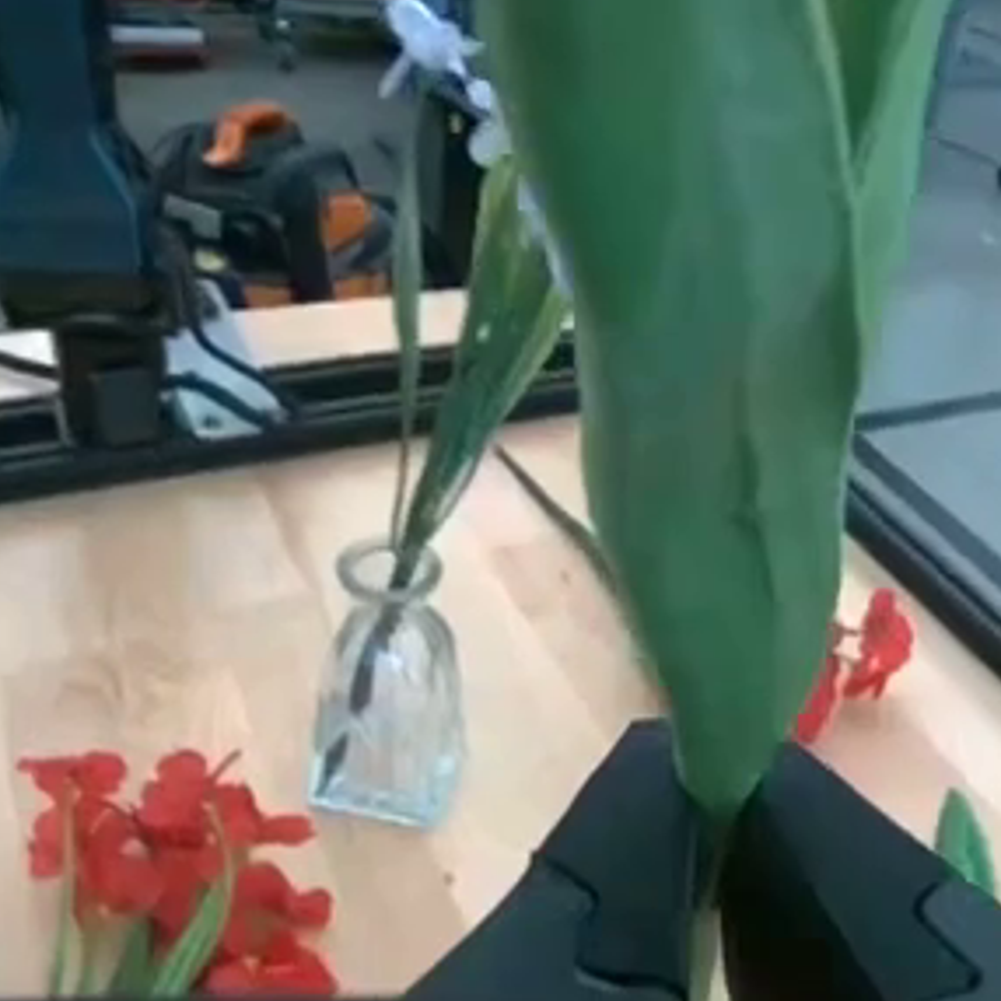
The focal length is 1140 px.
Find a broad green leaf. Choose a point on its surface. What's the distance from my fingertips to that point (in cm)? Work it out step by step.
Where the fingertips would meet: pixel (719, 762), depth: about 10.9 cm
Broad green leaf: pixel (659, 47), depth: about 6.5 cm
Ahead = object depth - fingertip depth = 6.5 - 10.9 = -4.4 cm
Right of the fingertips: about -0.8 cm
Down from the fingertips: about -4.8 cm
Total distance = sqrt(ahead^2 + right^2 + down^2) = sqrt((-4.4)^2 + (-0.8)^2 + (-4.8)^2) = 6.6 cm
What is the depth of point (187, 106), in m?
3.35
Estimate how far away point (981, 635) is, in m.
0.59
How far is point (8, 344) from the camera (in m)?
0.69
